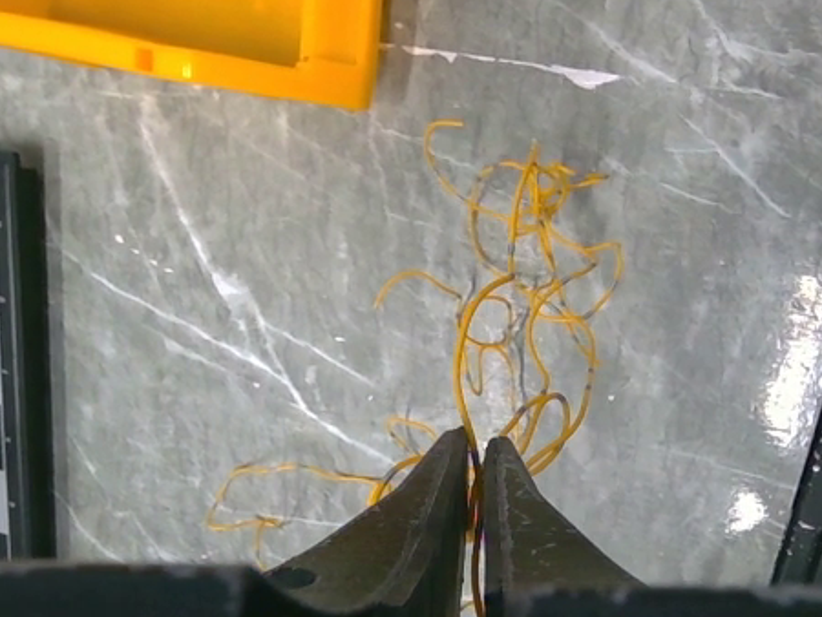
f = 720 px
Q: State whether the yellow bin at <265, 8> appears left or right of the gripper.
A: left
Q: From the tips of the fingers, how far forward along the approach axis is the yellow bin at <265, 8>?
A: 218 millimeters
